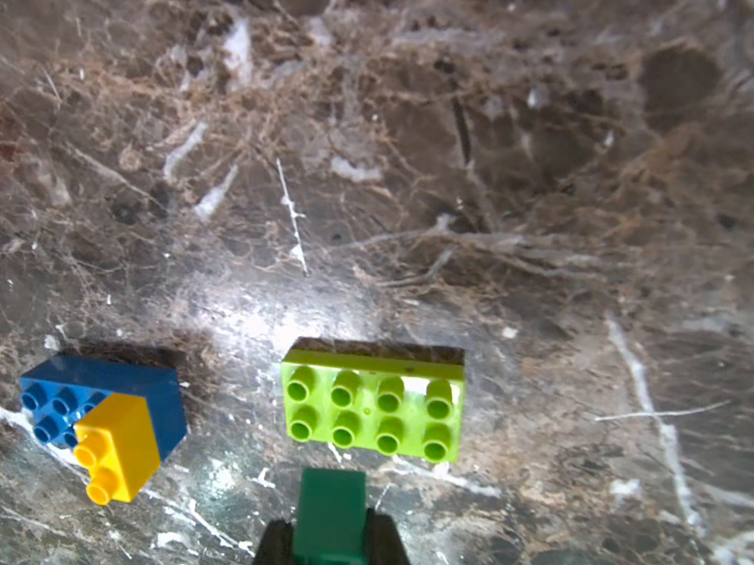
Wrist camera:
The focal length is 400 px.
Please work out how wide the lime-green brick at 388,405 is. Answer in metres.
About 0.032 meters across.
Determine the length of the lime-green brick at 388,405. Answer in metres.
Around 0.061 meters long.
